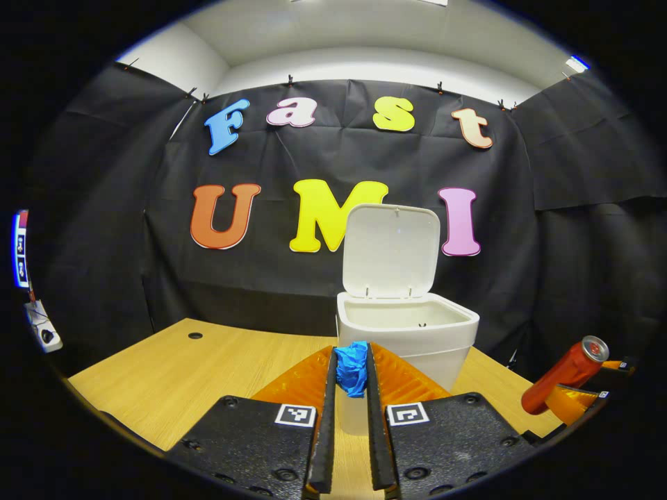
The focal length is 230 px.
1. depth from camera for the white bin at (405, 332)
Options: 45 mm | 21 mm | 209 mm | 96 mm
209 mm
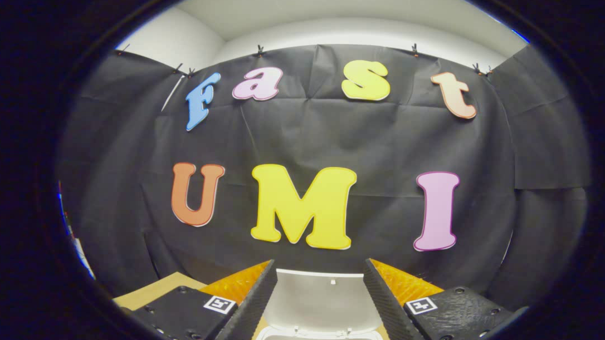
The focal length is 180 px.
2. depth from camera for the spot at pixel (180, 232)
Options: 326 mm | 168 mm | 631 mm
631 mm
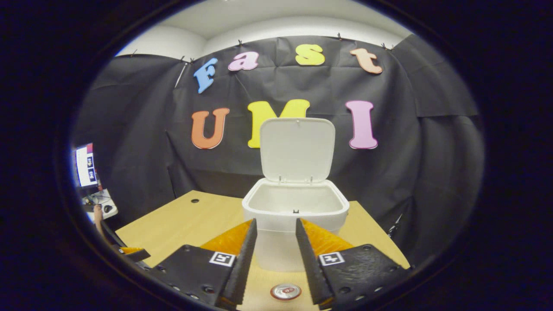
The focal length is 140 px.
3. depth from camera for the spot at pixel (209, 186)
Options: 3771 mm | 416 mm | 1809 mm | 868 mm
868 mm
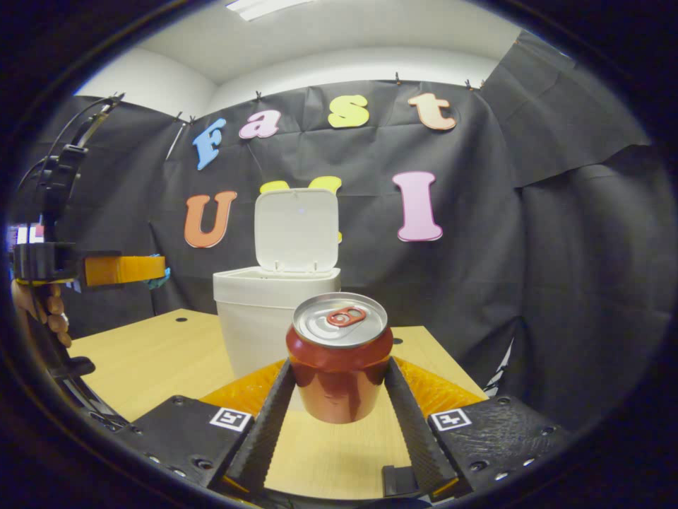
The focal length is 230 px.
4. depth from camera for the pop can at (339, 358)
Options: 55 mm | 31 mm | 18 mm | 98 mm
98 mm
